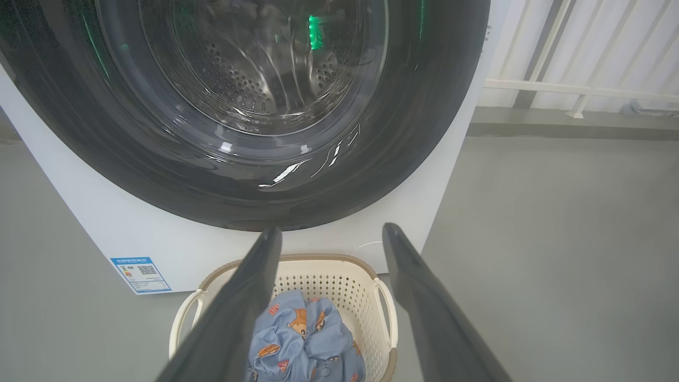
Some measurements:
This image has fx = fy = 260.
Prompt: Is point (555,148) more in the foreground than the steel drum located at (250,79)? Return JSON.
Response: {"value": false}

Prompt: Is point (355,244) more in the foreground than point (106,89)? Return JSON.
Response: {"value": false}

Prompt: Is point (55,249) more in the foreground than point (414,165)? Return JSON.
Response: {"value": false}

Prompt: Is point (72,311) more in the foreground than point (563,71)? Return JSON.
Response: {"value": true}

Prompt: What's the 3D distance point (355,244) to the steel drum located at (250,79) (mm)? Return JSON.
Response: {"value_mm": 324}

